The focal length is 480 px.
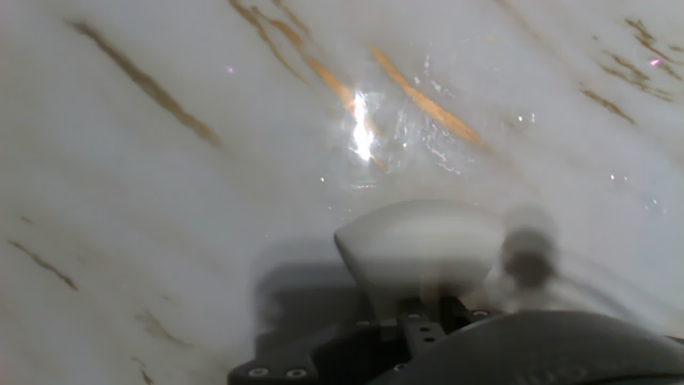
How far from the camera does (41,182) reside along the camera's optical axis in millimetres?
224

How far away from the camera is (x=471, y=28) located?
22.9cm

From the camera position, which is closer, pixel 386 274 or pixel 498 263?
pixel 386 274

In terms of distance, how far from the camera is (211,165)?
0.742ft

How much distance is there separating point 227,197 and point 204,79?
0.06m

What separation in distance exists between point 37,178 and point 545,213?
237mm

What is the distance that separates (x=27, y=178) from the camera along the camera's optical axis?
224 mm

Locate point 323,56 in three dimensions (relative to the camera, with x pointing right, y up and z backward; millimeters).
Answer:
(-12, 65, -228)

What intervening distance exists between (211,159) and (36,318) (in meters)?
0.11

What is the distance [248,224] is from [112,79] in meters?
0.09

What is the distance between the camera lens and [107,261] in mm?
224

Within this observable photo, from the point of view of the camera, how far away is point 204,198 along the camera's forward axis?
0.23 meters

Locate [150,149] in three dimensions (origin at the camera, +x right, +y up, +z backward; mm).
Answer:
(-92, 21, -226)

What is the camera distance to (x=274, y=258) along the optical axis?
22.6cm

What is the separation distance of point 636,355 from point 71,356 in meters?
0.23

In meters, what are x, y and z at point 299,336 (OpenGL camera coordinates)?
(-0.023, -0.066, -0.226)

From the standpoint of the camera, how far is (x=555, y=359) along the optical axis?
0.08 meters

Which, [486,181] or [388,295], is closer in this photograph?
[388,295]

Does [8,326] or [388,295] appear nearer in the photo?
[388,295]

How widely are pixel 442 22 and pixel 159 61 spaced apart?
13.4cm

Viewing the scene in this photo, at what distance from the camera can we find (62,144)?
225 mm
